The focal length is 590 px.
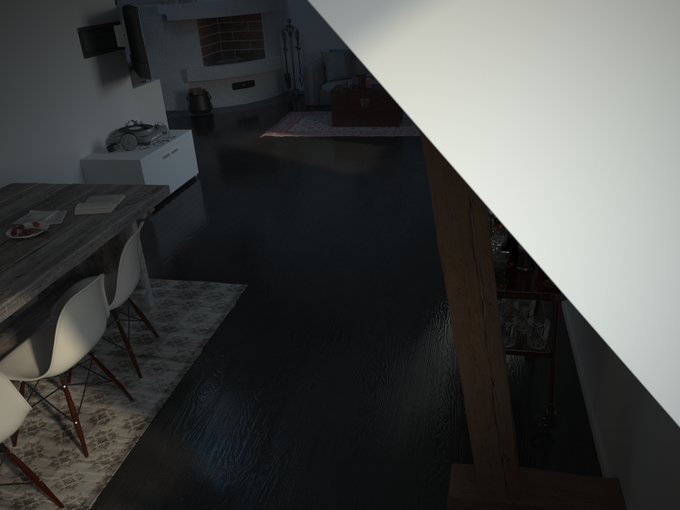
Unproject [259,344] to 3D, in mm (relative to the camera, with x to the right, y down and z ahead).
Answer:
(-467, 521, 3408)

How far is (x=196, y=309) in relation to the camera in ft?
12.5

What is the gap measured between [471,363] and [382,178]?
4.19 meters

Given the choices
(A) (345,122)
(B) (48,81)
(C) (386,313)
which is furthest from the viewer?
(A) (345,122)

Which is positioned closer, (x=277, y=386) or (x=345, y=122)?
(x=277, y=386)

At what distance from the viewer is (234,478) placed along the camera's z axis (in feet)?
8.24

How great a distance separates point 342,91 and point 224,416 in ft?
18.9

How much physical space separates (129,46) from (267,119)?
2933 millimetres

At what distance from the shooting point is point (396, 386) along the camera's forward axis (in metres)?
3.00

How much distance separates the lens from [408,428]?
2723 mm

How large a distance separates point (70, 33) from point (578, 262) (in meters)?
5.46

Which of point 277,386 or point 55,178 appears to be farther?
point 55,178

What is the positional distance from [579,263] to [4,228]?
3148 millimetres

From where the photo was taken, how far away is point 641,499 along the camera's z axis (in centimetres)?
193

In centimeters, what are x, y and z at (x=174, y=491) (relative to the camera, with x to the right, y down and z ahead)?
(-69, 99, 247)

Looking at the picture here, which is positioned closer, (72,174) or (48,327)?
(48,327)

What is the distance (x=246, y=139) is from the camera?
7.67 metres

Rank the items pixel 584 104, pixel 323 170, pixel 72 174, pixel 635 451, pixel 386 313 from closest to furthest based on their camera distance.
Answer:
pixel 584 104 → pixel 635 451 → pixel 386 313 → pixel 72 174 → pixel 323 170

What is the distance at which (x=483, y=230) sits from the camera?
1.71 metres

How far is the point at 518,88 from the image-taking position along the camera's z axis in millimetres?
758

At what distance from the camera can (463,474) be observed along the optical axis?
7.45ft

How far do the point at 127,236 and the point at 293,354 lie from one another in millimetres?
1274

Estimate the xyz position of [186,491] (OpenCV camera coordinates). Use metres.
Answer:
(-0.64, 0.99, 2.46)
